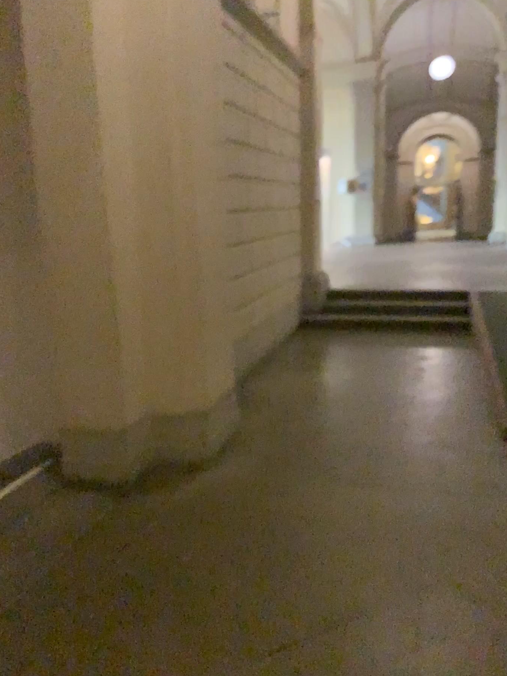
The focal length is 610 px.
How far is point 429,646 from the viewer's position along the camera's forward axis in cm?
209

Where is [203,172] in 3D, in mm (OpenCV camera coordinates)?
(-268, -897, 3313)

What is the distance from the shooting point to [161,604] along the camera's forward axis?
233cm

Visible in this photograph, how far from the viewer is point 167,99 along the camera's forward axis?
10.6ft

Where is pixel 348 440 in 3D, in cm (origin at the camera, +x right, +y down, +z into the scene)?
(61, 66, 393)

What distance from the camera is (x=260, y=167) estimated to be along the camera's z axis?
4.81 metres

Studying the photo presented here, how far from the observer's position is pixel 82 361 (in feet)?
10.7

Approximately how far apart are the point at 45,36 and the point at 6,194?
0.97m

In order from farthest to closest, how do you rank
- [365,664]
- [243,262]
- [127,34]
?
[243,262]
[127,34]
[365,664]

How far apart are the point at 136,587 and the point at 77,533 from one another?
0.56m

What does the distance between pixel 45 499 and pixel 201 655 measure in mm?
1494

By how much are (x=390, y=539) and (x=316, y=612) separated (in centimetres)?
62

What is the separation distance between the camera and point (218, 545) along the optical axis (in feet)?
8.99

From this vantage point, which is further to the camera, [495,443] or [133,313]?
[495,443]

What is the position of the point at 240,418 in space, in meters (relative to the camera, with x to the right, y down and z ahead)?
(-0.09, 0.56, 4.27)

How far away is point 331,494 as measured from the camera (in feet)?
10.5

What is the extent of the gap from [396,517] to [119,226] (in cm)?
204

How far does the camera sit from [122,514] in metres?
3.04

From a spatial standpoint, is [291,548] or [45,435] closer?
[291,548]

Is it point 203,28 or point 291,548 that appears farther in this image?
point 203,28

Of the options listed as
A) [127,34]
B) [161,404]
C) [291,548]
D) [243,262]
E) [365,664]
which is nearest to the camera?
[365,664]

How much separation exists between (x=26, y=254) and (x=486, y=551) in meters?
2.94

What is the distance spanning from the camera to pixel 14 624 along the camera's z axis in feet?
7.38
